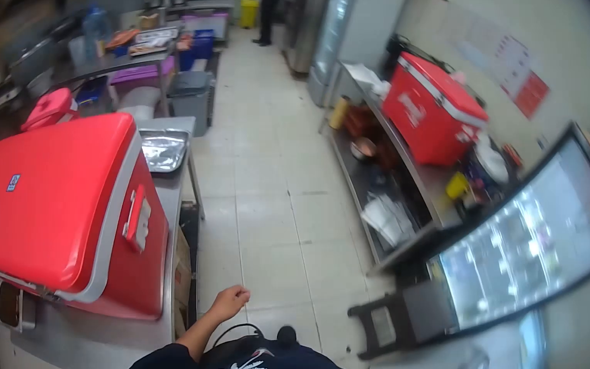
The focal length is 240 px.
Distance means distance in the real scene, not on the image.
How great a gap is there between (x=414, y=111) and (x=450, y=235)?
27.67 inches

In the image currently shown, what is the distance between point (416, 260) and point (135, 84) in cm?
285.7

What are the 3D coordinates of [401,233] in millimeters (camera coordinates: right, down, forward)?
(647, 285, 1314)

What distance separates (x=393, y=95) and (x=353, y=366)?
1621mm

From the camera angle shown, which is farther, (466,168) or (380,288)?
(380,288)

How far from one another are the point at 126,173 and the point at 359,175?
1.65 metres

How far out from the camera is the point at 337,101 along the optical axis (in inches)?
78.20

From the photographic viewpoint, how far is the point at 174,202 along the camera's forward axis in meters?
0.65

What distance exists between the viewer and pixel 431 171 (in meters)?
1.08

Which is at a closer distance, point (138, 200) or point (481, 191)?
point (138, 200)

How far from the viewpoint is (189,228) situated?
1.24 m

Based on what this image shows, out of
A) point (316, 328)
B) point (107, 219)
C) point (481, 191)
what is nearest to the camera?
point (107, 219)

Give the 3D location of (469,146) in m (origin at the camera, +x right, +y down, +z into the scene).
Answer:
(0.892, -0.212, 0.967)

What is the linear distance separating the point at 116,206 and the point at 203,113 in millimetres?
1774

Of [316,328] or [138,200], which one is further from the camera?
[316,328]

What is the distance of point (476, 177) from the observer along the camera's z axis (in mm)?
968

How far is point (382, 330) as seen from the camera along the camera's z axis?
40.05 inches

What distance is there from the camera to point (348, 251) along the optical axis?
1.56 metres

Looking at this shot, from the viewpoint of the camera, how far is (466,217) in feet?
3.19

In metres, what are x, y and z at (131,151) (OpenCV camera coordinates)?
(-0.269, -0.062, 0.327)

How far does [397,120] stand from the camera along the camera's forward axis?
117.3 cm

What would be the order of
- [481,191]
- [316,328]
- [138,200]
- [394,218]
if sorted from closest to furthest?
[138,200], [481,191], [316,328], [394,218]

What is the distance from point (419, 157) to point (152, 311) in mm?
1224
